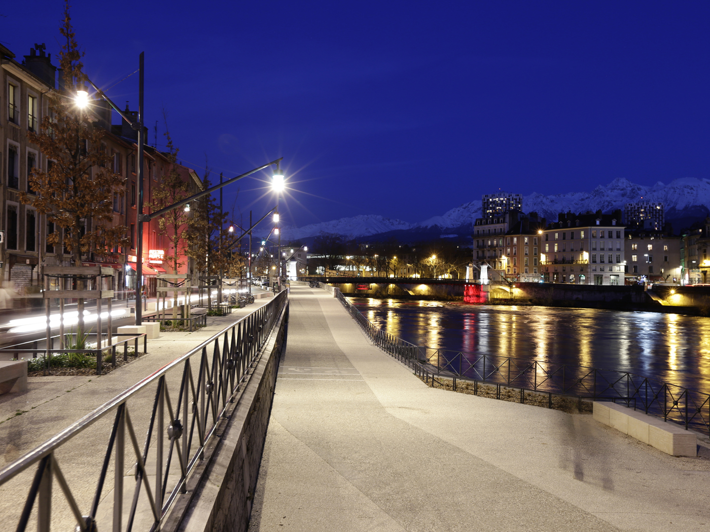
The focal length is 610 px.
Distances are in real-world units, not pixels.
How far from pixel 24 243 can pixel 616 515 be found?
1388 inches

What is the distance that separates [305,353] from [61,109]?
12.0 meters

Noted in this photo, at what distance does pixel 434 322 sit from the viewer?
224ft

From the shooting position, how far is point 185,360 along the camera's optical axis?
5181 millimetres

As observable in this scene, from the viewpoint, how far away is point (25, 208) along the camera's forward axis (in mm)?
34876

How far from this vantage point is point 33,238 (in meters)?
35.8

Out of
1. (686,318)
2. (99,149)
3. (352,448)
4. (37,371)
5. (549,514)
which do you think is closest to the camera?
(549,514)

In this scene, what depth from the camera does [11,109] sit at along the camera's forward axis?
112 ft

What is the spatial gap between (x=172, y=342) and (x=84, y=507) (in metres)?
15.6

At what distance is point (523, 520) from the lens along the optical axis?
7.48 metres

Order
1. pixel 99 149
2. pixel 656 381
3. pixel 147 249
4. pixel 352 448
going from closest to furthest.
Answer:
pixel 352 448 → pixel 99 149 → pixel 656 381 → pixel 147 249

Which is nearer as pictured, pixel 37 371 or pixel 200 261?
pixel 37 371

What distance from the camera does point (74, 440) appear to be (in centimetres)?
577

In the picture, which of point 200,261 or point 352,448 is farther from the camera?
point 200,261

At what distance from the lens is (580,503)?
324 inches

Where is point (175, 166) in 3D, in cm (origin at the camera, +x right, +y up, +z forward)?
(-1655, 914, 5562)

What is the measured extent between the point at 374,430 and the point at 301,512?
4126mm

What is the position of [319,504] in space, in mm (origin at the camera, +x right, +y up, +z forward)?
(-469, -3122, 7933)

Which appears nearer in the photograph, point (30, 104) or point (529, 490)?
point (529, 490)

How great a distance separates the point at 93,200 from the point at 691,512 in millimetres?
16066

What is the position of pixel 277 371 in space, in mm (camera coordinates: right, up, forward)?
(-2335, -3162, 18181)

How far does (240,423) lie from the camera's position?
6.92 m

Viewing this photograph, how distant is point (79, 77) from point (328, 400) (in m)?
11.7
